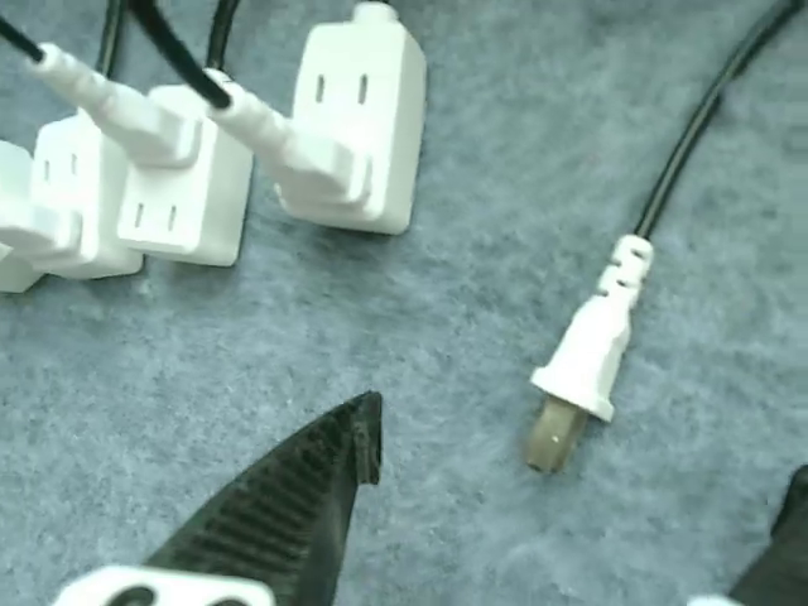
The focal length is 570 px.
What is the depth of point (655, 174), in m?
0.129
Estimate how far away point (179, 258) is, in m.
0.165
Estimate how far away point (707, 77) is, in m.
0.127
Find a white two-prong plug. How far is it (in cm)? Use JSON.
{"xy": [341, 160], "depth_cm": 12.5}
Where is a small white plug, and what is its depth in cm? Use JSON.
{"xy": [155, 138], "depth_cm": 14.5}
